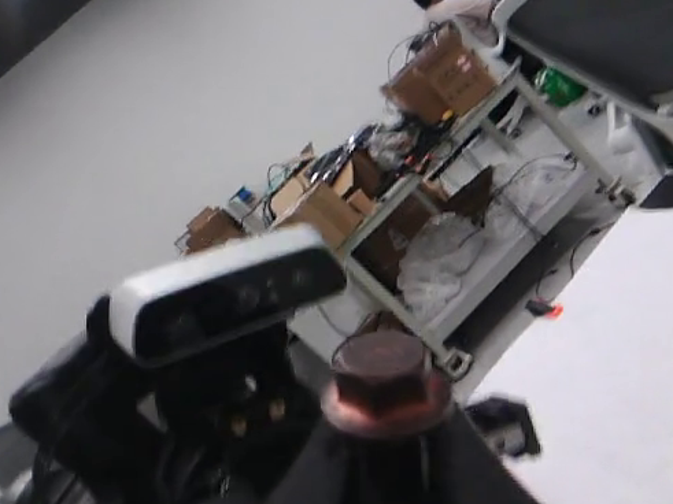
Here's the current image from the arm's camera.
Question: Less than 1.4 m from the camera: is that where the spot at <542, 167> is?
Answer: no

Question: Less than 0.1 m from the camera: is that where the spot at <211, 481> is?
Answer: no

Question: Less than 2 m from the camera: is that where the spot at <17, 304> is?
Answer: no

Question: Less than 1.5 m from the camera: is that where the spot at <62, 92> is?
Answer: no

